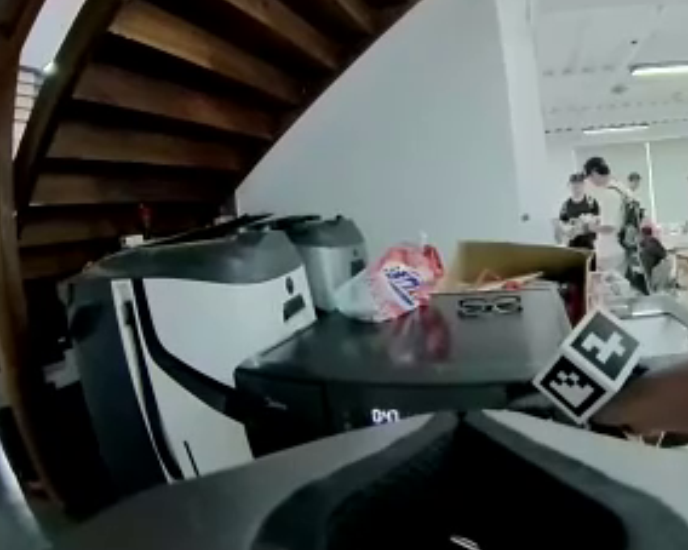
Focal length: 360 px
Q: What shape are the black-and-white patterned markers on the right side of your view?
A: Square
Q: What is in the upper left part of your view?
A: It is the underside of a wooden staircase.
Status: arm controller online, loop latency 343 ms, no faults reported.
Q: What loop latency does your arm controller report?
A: 343 ms
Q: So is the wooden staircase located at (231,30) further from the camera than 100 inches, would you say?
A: no
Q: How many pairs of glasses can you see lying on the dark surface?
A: I can see one pair of glasses there.
